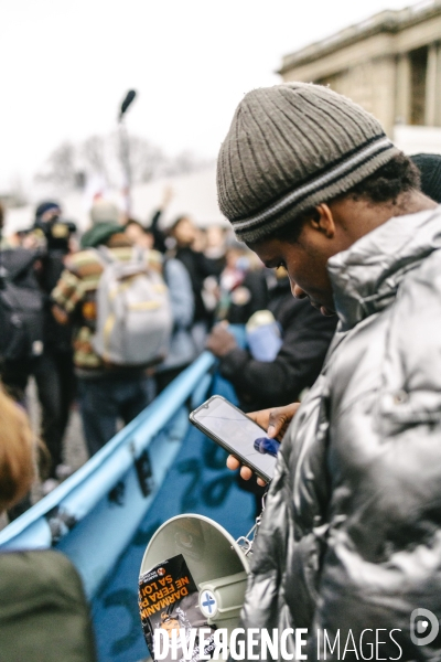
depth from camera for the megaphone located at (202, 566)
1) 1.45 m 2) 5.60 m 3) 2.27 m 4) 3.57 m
1) 1.45 m
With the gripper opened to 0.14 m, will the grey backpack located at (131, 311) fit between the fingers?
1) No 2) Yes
1) No
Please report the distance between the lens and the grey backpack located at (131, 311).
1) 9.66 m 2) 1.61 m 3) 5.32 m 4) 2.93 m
4) 2.93 m
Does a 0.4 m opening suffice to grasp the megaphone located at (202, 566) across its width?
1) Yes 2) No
1) Yes
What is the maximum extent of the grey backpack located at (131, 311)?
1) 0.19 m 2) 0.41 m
2) 0.41 m
